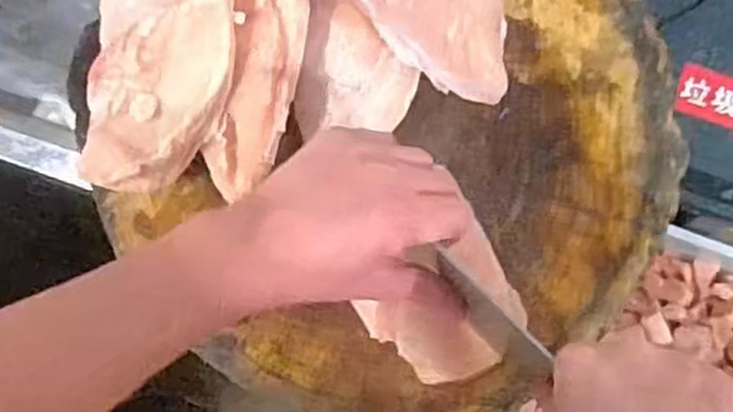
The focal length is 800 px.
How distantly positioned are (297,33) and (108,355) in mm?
264

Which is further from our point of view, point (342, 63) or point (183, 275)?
point (342, 63)

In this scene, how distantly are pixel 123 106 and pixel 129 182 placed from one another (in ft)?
0.173

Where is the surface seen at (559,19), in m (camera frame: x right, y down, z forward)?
(0.138, -0.133, 0.574)

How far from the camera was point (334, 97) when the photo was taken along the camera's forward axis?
0.568 meters

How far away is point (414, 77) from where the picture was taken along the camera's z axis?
0.559 m

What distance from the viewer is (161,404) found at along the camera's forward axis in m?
1.035

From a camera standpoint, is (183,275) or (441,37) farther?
(441,37)

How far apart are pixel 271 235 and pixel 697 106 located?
0.710 metres

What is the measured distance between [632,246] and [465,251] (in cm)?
12.1

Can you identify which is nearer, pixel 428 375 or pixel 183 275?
pixel 183 275

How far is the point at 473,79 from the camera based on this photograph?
1.819ft

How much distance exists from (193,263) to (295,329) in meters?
0.185

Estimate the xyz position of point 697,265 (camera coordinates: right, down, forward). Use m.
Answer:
(0.544, 0.098, 1.280)

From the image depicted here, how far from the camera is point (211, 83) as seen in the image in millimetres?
555

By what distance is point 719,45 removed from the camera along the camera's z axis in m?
0.969

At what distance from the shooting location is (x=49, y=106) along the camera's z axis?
2.339 ft

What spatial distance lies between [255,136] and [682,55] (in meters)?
0.643

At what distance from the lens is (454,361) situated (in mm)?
518

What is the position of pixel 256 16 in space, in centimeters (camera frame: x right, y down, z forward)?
(-7.3, -12.6, 54.6)

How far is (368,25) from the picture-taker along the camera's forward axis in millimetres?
546
